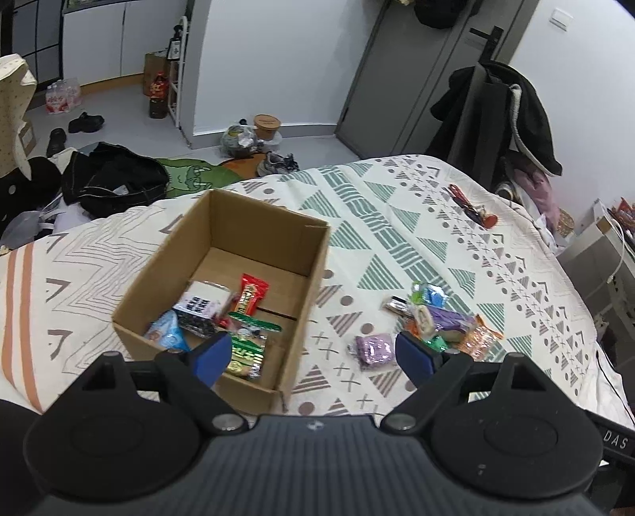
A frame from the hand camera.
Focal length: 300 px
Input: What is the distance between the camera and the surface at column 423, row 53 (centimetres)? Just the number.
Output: 109.7
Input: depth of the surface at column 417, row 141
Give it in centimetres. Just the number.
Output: 133.6
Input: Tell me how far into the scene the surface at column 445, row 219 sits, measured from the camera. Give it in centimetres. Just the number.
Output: 58.6
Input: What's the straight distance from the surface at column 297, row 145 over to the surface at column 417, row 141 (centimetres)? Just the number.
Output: 65.0
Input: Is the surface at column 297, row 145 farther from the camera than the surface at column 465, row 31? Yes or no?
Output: Yes.
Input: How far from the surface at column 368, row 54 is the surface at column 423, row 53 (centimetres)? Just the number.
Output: 37.4
